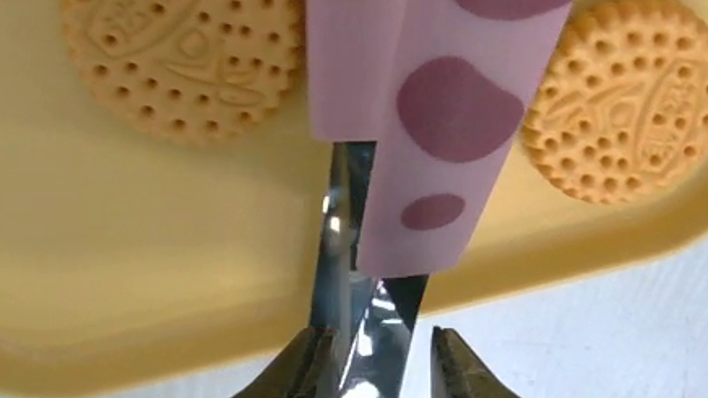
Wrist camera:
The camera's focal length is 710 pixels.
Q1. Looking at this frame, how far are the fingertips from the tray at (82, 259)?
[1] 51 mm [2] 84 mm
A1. [2] 84 mm

